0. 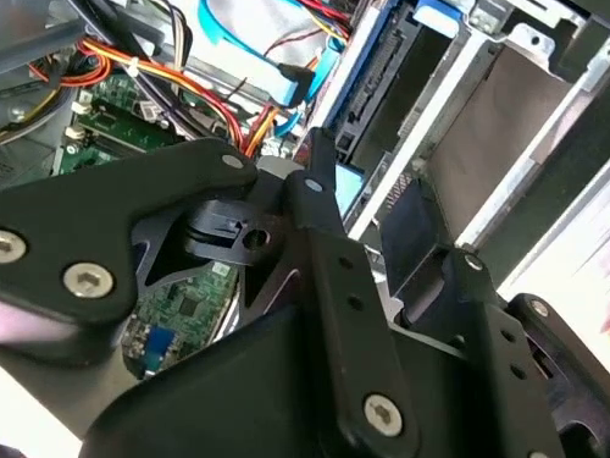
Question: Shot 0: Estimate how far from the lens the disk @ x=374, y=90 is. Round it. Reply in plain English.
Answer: 19 centimeters from the camera.

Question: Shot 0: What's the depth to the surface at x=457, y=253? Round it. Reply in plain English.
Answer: Its depth is about 12 centimeters.

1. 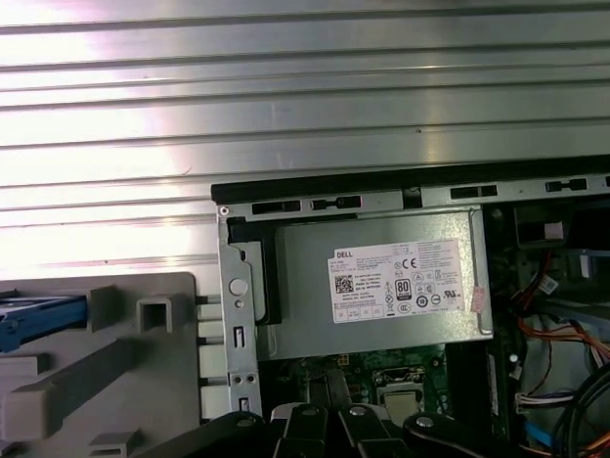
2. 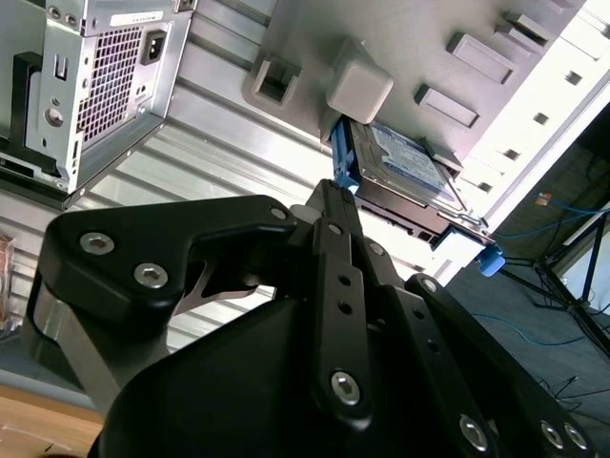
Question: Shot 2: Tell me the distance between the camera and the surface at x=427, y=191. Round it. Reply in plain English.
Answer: It's 25 centimeters away.

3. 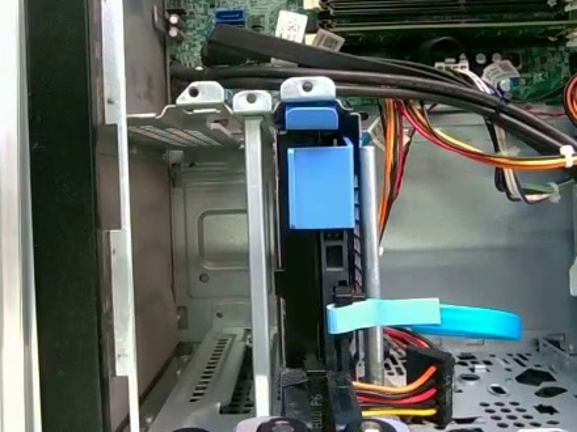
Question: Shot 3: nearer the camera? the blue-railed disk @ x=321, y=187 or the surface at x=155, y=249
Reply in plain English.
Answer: the blue-railed disk @ x=321, y=187

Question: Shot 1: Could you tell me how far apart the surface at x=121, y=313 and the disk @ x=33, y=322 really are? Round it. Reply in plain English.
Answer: Roughly 11 centimeters.

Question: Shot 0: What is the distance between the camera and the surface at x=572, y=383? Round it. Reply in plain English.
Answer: Close to 10 centimeters.

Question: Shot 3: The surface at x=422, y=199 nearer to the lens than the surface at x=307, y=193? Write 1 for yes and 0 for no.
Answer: 0

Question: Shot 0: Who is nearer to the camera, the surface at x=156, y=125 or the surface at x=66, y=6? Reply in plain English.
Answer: That would be the surface at x=66, y=6.

